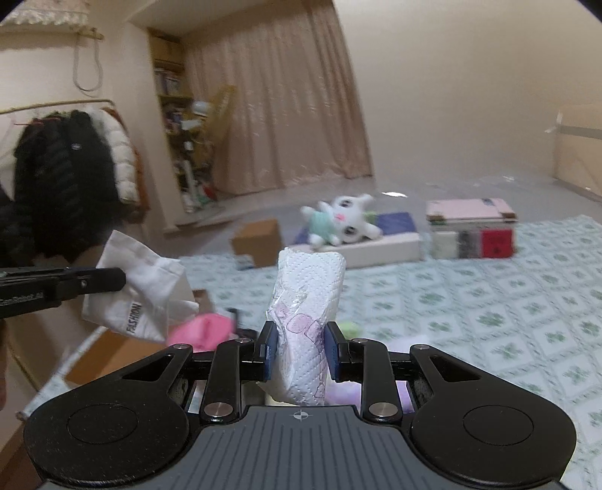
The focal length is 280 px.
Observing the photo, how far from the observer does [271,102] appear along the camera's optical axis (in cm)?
207.2

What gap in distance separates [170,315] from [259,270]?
615 millimetres

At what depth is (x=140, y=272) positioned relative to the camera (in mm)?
200

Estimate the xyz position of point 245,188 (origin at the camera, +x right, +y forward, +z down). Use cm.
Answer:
(-48.8, 244.5, -64.8)

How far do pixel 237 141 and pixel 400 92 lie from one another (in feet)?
4.934

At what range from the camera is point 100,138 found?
1.022 m

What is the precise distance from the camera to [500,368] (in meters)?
0.310

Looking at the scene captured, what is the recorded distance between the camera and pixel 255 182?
2.408 m

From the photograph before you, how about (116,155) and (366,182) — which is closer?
(116,155)

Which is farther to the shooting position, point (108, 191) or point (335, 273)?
point (108, 191)

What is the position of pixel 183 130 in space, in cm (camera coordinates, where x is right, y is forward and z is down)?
(-81.8, 169.6, -90.9)

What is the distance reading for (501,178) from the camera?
1.246 m

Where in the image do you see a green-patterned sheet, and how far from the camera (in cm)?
[489, 301], 44.8 cm

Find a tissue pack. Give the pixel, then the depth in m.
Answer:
(308, 320), 0.144 m

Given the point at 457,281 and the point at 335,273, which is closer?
the point at 335,273

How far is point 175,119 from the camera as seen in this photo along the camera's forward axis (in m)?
2.098

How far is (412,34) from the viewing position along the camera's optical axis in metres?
1.057

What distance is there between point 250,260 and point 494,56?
1.694 metres

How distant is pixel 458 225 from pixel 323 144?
1780 mm
